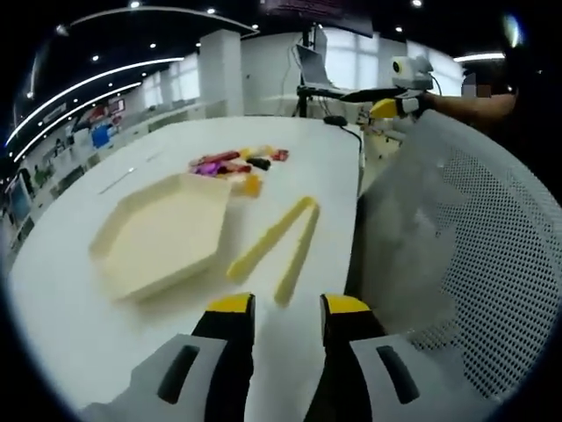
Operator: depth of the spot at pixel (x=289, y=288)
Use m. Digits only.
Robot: 0.152
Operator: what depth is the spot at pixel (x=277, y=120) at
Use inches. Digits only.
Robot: 27.3
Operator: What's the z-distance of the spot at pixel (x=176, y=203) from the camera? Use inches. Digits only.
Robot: 9.5
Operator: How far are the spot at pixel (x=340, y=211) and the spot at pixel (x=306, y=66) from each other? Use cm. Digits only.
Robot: 82.0
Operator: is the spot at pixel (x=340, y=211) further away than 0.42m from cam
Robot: No.
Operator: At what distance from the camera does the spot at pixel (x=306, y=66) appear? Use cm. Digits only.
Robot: 66.9
